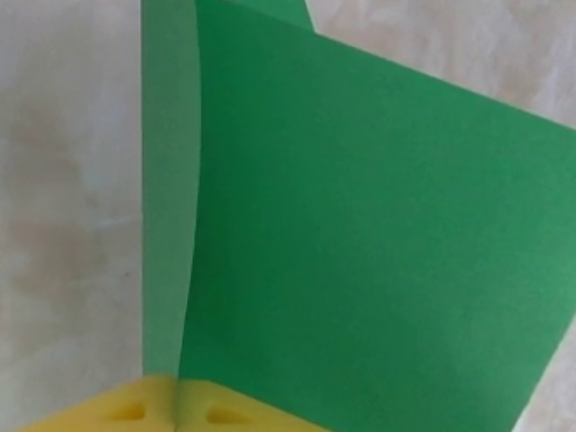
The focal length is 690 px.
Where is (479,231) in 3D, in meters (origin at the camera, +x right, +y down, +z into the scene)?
(0.034, 0.002, 0.130)

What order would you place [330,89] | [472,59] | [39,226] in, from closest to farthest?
[330,89], [39,226], [472,59]

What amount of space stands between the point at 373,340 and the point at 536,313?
3.1cm

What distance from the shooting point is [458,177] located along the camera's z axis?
0.416 feet

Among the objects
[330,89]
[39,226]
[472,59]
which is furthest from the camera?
[472,59]

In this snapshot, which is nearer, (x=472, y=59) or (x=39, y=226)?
(x=39, y=226)

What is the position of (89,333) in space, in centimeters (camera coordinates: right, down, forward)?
(-4.7, 2.8, 15.8)

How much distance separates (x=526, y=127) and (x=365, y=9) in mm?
97

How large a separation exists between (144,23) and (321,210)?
0.196 feet

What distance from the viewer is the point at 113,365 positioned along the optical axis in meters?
0.165

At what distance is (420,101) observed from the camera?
0.123 metres

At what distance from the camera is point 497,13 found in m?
0.275

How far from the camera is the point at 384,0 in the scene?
21.7 centimetres

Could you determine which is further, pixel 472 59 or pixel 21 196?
pixel 472 59

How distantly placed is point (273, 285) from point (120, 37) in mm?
66

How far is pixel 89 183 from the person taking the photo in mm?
148

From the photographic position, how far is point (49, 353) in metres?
0.150

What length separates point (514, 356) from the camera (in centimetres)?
13.6

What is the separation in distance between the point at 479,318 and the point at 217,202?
53mm

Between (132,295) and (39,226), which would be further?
(132,295)

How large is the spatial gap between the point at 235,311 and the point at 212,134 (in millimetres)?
31

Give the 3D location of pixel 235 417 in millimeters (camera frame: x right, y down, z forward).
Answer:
(-6, 24, 82)

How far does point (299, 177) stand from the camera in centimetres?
12.0
